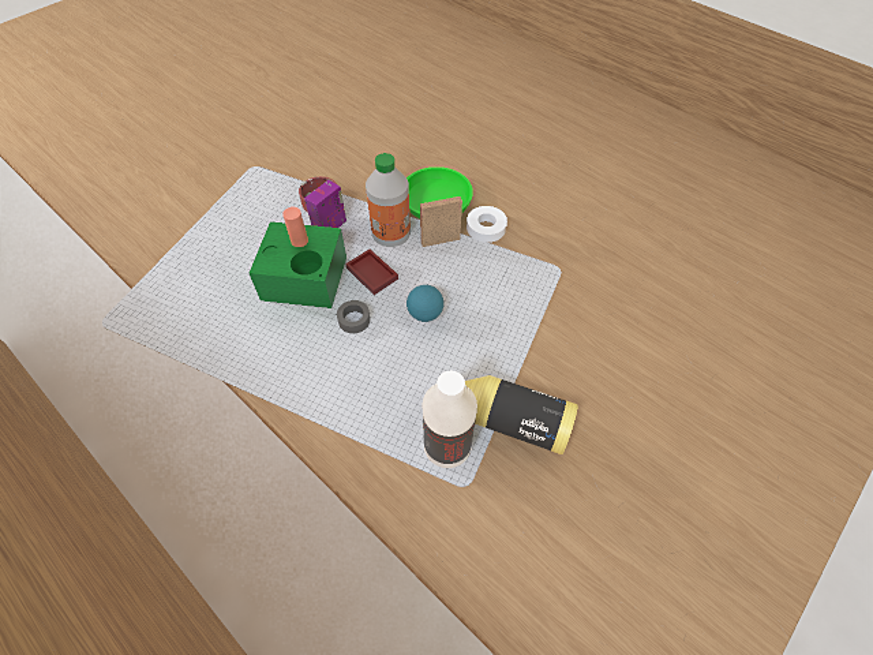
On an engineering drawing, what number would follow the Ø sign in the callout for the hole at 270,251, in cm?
2.4 centimeters
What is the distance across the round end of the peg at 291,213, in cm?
2.6 centimeters
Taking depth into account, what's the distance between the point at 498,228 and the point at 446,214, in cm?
10.2 centimeters
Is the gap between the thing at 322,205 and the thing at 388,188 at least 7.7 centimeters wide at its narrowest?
No
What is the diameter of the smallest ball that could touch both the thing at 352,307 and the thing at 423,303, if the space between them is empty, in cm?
5.8 centimeters
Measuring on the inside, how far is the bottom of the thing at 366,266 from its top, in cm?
0.8 centimeters
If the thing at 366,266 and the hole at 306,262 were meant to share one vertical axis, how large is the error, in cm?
9.7 centimeters
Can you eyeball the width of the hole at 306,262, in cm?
4.9 centimeters
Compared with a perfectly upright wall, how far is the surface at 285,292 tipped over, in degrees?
0°
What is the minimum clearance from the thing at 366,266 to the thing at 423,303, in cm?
5.5 centimeters
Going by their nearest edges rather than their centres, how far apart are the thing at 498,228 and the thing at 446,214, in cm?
1.9 centimeters
